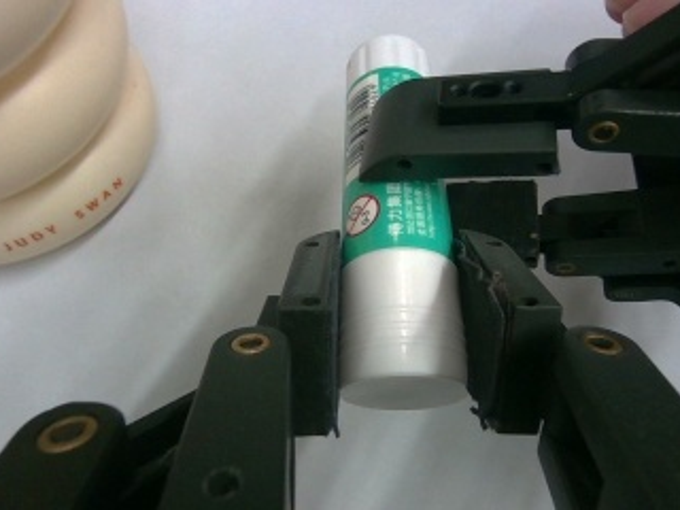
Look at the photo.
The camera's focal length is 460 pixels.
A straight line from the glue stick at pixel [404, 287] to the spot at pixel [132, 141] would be 11.2 cm long.
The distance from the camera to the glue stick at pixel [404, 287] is 7.9 cm.
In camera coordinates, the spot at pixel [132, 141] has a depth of 14.9 cm.
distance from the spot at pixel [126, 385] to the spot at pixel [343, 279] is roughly 9.6 cm
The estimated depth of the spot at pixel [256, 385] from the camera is 5.9 cm.
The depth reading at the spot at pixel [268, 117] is 18.6 cm.
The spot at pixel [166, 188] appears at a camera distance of 17.0 cm.
